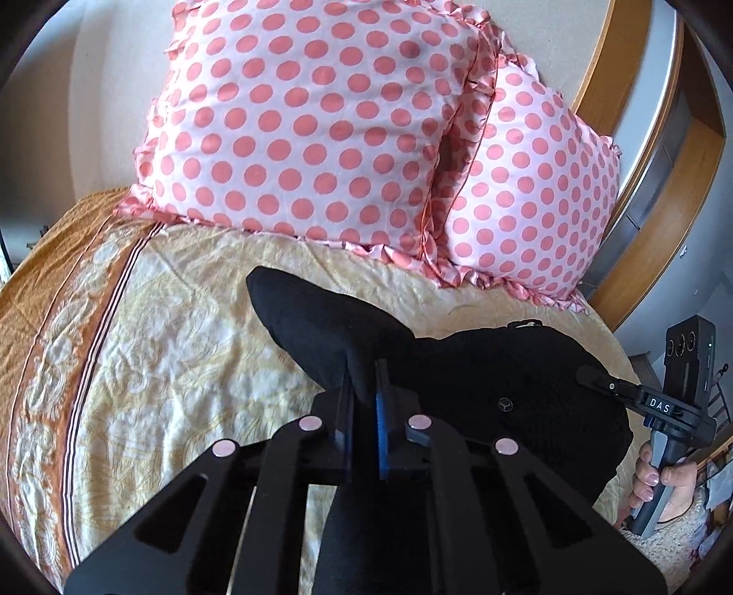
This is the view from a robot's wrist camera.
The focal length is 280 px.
Answer this for the image: the point at 212,426 closer to the camera than the point at 474,115?

Yes

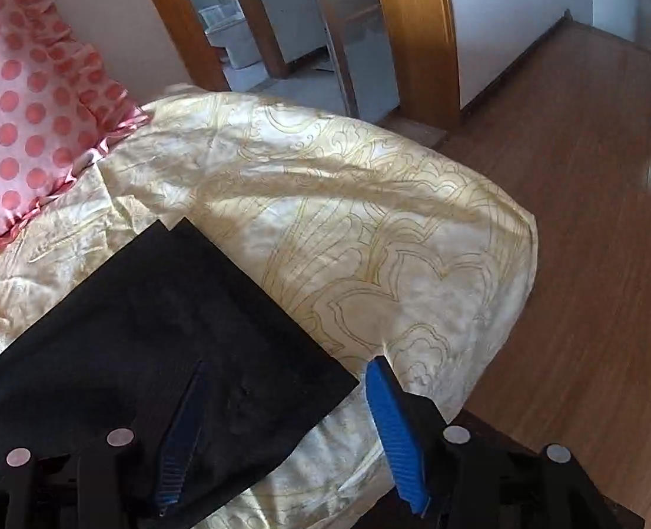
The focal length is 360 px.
Answer this for the image: the point at 279,505 closer to the camera than the point at 357,52?

Yes

